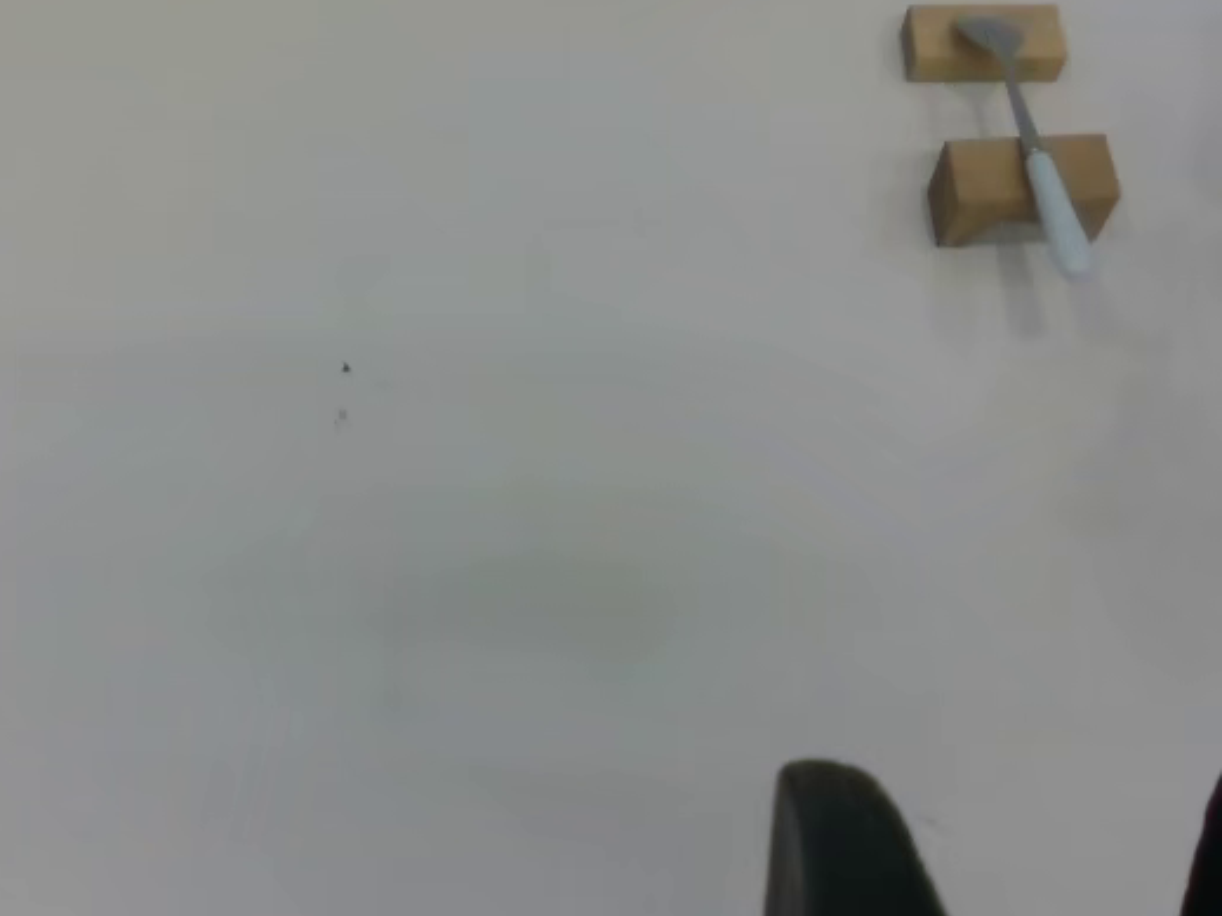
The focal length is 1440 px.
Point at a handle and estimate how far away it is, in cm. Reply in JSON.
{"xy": [1063, 224], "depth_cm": 53.2}
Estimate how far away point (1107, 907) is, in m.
0.456
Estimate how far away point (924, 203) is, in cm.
58.1
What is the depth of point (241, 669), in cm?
50.5
